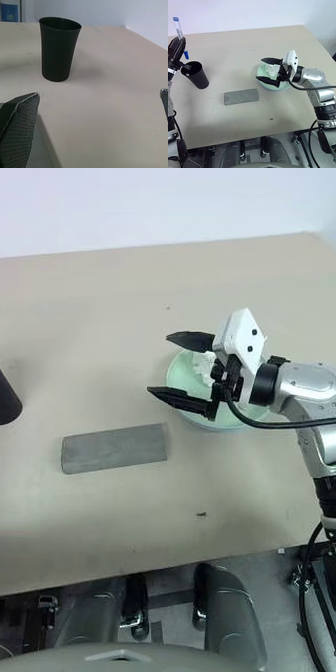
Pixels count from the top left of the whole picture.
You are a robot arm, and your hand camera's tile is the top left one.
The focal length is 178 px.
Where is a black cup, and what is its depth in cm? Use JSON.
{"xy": [59, 49], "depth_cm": 30.9}
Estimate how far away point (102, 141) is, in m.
0.254
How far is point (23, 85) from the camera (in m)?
0.328
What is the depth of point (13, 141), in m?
0.068
